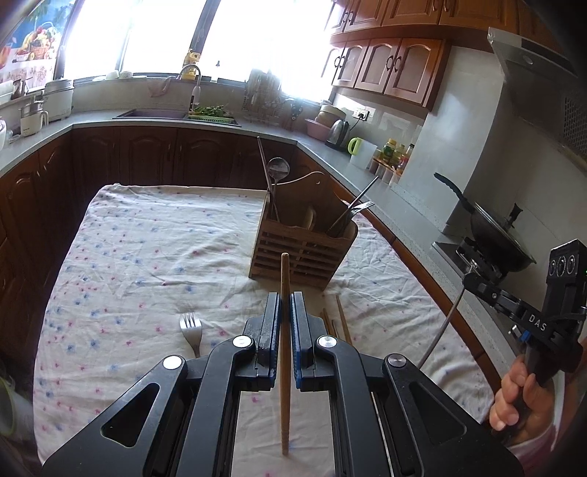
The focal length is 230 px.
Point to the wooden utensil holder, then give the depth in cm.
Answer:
(305,250), 35.2 cm

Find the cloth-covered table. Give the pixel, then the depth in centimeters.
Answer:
(147, 250), 35.0 centimeters

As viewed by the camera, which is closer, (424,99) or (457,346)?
(457,346)

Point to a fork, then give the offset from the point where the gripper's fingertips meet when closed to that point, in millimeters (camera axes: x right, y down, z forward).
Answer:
(192, 328), offset (-114, 77, 126)

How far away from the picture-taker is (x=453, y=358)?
327mm

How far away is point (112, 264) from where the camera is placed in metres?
0.296

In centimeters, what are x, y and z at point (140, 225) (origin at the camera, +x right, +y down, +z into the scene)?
(-28.5, -3.1, 39.1)

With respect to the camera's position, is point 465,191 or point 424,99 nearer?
point 465,191

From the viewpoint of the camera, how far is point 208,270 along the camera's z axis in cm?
36.2

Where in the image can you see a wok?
(495,239)

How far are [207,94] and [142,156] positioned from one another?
0.725m

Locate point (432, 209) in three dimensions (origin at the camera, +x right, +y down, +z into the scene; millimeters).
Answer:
(645, -136, 816)

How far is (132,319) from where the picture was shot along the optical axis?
24.4 centimetres

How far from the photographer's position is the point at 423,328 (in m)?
0.383

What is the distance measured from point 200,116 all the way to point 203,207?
3.205 feet

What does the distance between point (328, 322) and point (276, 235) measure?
16.3cm

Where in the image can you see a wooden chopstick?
(284, 385)

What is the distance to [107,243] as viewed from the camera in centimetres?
32.6

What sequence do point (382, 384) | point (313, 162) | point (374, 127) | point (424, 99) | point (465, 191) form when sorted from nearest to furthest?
point (382, 384)
point (465, 191)
point (424, 99)
point (313, 162)
point (374, 127)

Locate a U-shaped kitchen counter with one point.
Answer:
(415, 213)

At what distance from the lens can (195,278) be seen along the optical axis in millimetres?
340

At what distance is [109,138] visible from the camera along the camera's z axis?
90.1 centimetres

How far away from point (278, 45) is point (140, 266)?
203.5 centimetres
